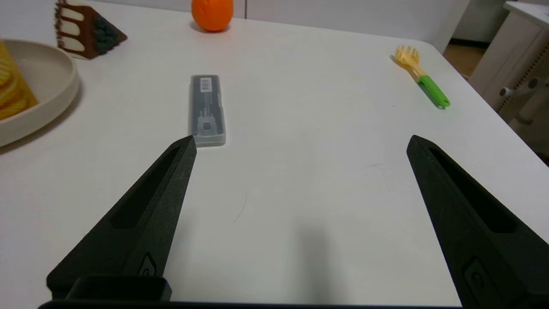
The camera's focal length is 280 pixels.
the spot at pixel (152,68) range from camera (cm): 38
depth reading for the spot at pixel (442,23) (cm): 56
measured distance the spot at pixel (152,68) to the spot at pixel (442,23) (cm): 56
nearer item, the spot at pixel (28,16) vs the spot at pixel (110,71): spot at pixel (110,71)
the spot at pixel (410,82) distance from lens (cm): 43
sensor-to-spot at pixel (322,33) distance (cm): 55
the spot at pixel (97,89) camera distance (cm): 33
